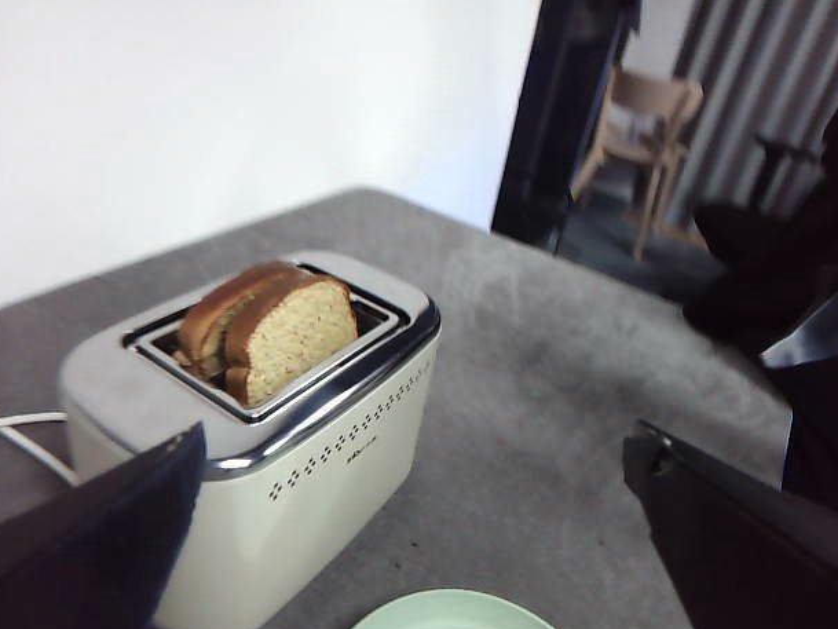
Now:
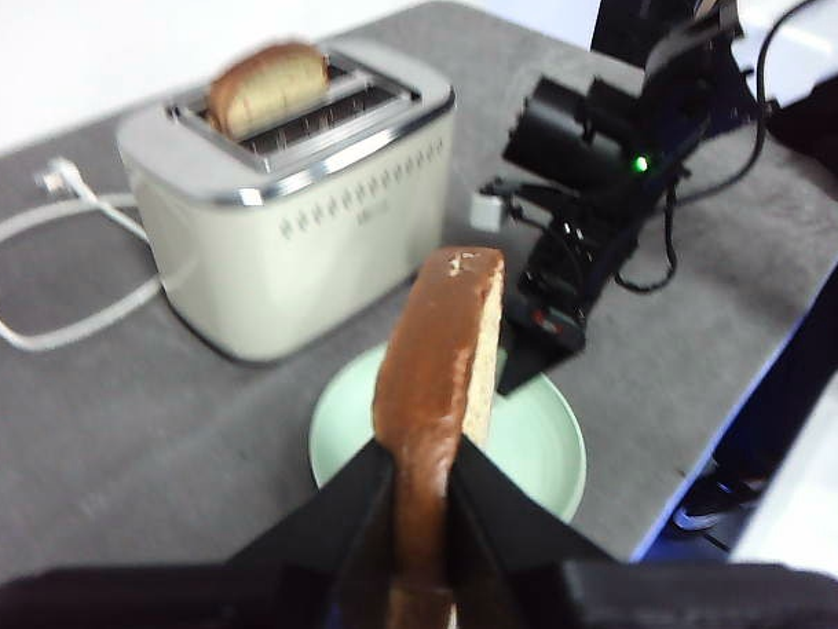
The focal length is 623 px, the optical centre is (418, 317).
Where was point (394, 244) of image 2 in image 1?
[374, 474]
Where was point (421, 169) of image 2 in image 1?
[409, 394]
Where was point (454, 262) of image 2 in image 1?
moved
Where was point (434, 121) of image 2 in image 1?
[423, 345]
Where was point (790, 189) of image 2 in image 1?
[723, 379]
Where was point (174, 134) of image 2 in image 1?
[132, 375]
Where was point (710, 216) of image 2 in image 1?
[661, 412]
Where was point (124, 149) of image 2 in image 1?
[69, 394]
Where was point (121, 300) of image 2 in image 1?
hidden
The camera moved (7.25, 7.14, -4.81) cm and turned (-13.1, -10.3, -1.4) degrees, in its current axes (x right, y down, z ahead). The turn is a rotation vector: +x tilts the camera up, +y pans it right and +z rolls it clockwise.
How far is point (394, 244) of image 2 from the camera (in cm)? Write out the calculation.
In image 1: (374, 474)
Lens distortion: small
Corrected for the turn = (374, 474) rotated by (13.1, 10.3, 1.4) degrees = (484, 329)
Disparity in x = 484 − 394 = 90 px
Pixels from centre = 484 − 418 = 66 px
Depth = (focal length × move right − pixels from centre × move ahead) ÷ disparity = (623 × 7.25 − 66 × (-4.81)) ÷ 90 = (4516.75 − (-317.46)) ÷ 90 = 4834.21 ÷ 90 = 53.7 cm
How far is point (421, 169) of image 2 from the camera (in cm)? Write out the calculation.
In image 1: (409, 394)
Lens distortion: small
Corrected for the turn = (409, 394) rotated by (13.1, 10.3, 1.4) degrees = (522, 252)
Disparity in x = 522 − 421 = 101 px
Pixels from centre = 522 − 418 = 104 px
Depth = (focal length × move right − pixels from centre × move ahead) ÷ disparity = (623 × 7.25 − 104 × (-4.81)) ÷ 101 = (4516.75 − (-500.24)) ÷ 101 = 5016.99 ÷ 101 = 49.7 cm
